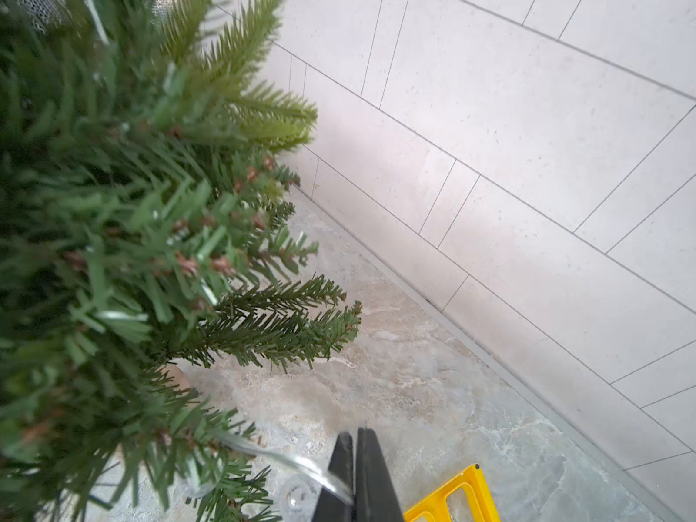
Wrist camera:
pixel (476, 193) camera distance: 15.2 in
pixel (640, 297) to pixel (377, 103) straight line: 15.5 in
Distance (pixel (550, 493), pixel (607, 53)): 16.8 in
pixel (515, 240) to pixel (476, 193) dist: 3.0 in
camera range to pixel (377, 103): 17.2 in
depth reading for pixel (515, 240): 14.7 in
